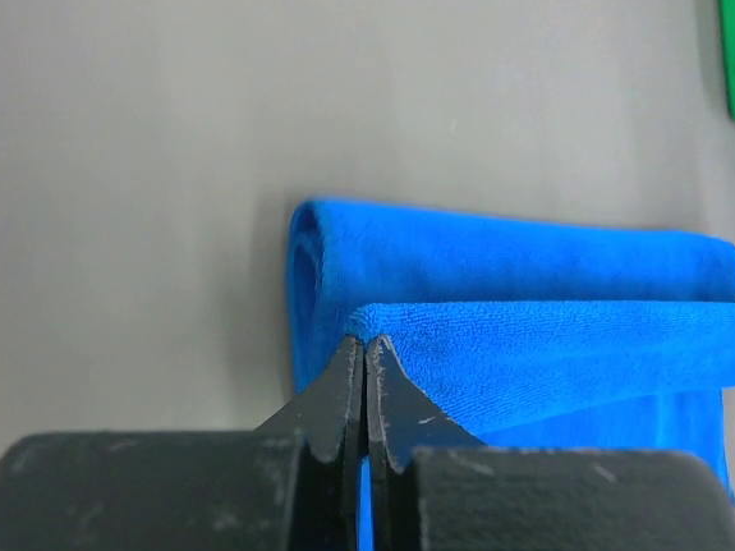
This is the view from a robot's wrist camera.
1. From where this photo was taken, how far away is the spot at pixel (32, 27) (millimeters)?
166 mm
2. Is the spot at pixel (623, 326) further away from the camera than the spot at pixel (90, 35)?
yep
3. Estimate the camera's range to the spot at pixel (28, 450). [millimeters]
34 mm
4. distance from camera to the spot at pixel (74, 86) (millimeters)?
170 mm
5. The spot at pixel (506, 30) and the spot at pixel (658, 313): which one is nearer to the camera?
the spot at pixel (658, 313)
